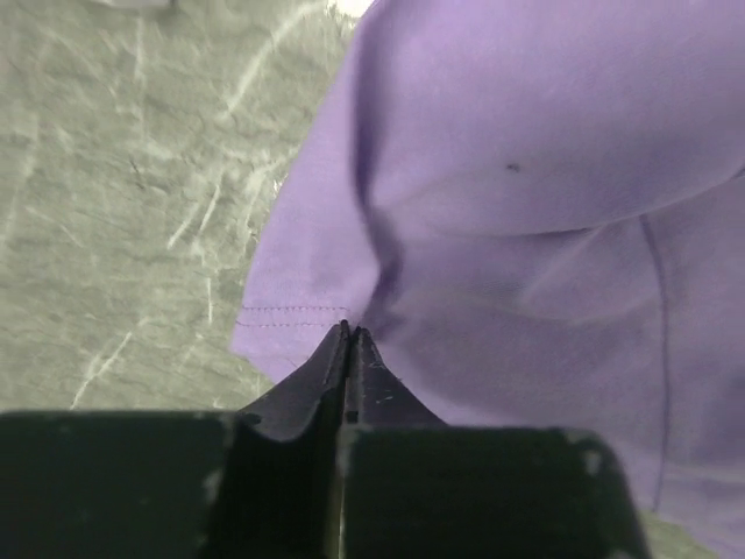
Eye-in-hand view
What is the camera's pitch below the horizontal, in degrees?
65 deg.
